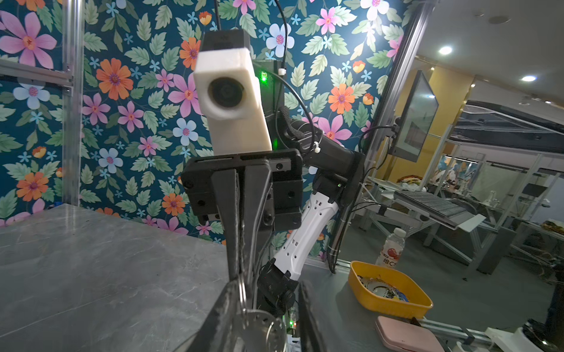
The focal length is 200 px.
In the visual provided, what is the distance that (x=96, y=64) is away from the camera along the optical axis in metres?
0.607

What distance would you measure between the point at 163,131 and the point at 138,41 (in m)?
0.262

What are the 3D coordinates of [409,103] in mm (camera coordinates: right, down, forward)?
(323, -172, 535)

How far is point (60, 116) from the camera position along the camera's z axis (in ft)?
1.977

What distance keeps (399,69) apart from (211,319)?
0.775 m

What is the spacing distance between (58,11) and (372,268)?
4.125 ft

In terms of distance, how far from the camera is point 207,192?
0.549ft

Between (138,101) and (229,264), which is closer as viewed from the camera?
(229,264)

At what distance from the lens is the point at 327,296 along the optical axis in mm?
634

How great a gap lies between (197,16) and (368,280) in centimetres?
99.7

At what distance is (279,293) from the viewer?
0.428m

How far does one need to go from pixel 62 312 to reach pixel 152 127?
510mm

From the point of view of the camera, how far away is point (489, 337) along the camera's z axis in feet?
2.189

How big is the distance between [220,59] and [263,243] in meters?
0.119

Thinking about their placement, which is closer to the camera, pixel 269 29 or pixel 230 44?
pixel 230 44

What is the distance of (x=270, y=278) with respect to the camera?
44.6 cm

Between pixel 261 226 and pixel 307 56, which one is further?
pixel 307 56

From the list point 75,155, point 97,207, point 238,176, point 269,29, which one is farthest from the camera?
point 97,207

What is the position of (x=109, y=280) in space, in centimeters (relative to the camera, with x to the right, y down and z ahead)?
(-42.1, 23.8, 45.5)

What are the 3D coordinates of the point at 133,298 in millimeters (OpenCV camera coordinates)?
(-346, 266, 436)

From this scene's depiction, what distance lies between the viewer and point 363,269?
751 millimetres

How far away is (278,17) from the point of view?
1.991 feet

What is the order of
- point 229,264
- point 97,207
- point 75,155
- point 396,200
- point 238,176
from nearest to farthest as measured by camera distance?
point 229,264, point 238,176, point 396,200, point 75,155, point 97,207
